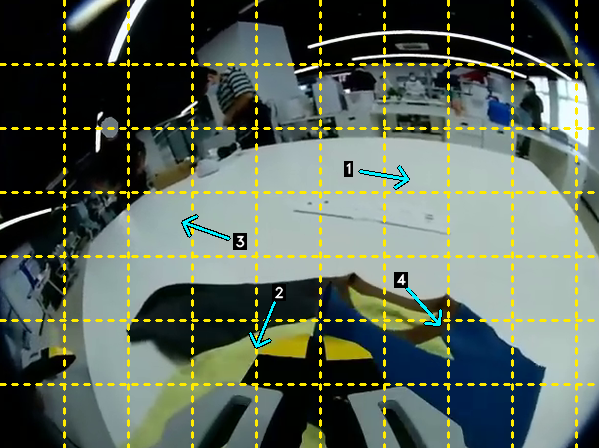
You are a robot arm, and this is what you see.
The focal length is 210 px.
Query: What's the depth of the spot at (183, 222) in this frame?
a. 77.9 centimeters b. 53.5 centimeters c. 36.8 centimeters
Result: b. 53.5 centimeters
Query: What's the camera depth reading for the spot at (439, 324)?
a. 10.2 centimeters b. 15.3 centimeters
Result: b. 15.3 centimeters
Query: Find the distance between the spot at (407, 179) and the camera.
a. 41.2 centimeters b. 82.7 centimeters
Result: a. 41.2 centimeters
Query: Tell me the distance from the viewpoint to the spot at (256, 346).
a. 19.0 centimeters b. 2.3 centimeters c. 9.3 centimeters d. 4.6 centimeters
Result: a. 19.0 centimeters
